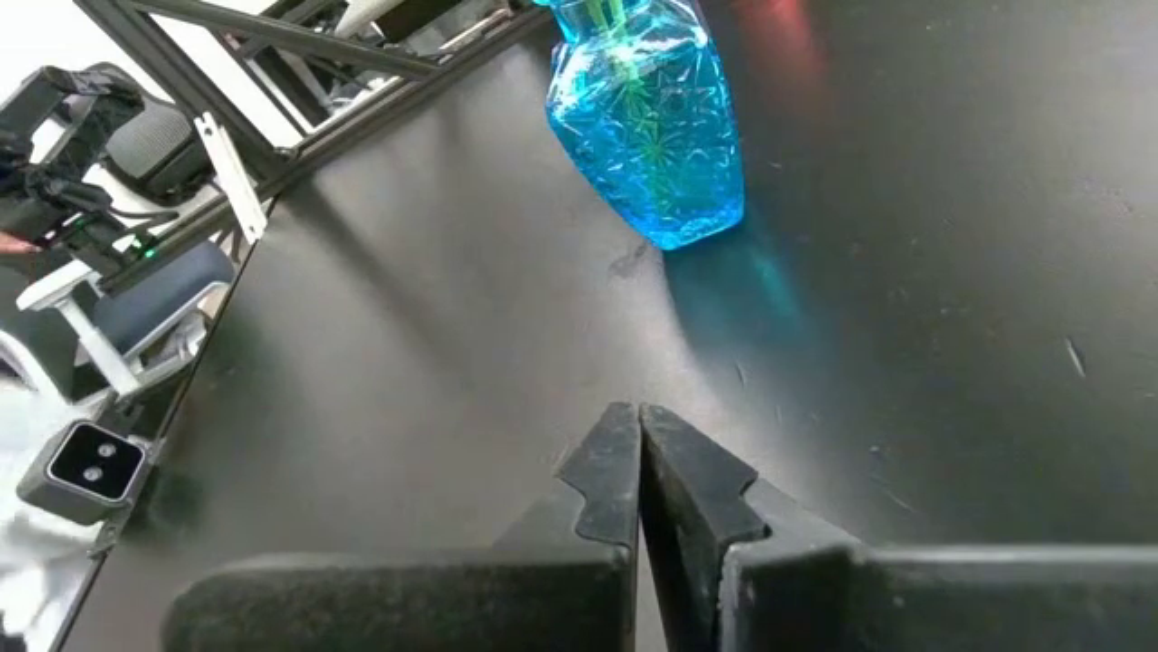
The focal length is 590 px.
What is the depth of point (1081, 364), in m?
0.17
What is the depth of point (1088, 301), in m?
0.18
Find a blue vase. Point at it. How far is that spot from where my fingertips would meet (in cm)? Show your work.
Where the fingertips would meet: pixel (647, 428), depth ≈ 10.9 cm
Blue vase: pixel (641, 118), depth ≈ 22.0 cm
Ahead = object depth - fingertip depth = 22.0 - 10.9 = 11.1 cm
Right of the fingertips ≈ 0.9 cm
Down from the fingertips ≈ -9.7 cm
Straight-line distance = √(ahead² + right² + down²) = √(11.1² + 0.9² + (-9.7)²) = 14.8 cm
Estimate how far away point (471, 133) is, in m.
0.53
